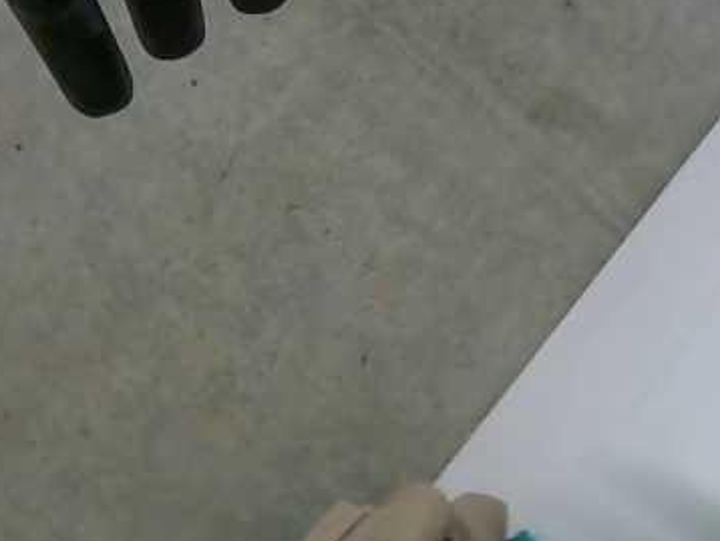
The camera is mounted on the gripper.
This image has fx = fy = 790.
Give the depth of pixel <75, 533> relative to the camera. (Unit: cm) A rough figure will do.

55 centimetres, roughly.

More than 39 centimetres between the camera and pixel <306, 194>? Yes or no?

yes

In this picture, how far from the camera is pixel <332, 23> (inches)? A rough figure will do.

Maybe 22 inches.

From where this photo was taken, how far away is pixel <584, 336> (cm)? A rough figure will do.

Around 54 centimetres.

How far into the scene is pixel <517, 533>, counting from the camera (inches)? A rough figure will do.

Maybe 16 inches.

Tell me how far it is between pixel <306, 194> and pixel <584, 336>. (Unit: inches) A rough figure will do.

9 inches

